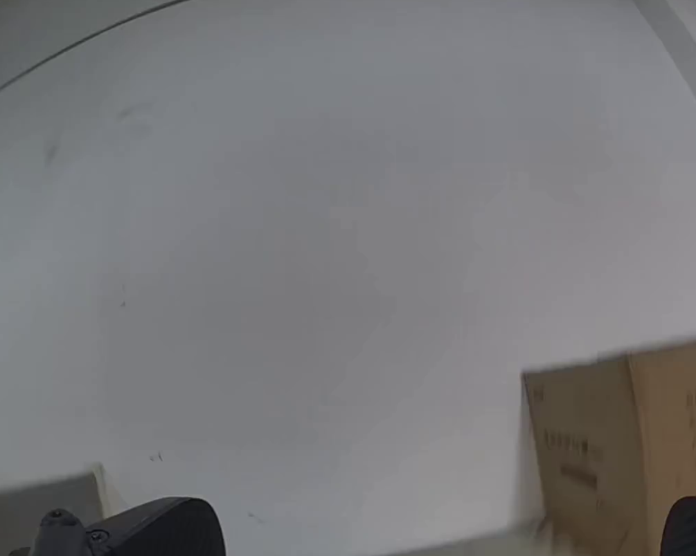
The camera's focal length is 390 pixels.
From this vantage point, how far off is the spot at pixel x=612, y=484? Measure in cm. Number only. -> 57.5
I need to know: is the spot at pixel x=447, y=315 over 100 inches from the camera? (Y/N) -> N
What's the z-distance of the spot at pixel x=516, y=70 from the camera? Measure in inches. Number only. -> 59.9
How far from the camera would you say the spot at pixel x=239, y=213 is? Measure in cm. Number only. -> 139.5
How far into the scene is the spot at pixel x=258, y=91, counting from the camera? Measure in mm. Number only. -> 1571
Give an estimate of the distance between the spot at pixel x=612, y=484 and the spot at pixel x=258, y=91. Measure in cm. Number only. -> 181.0
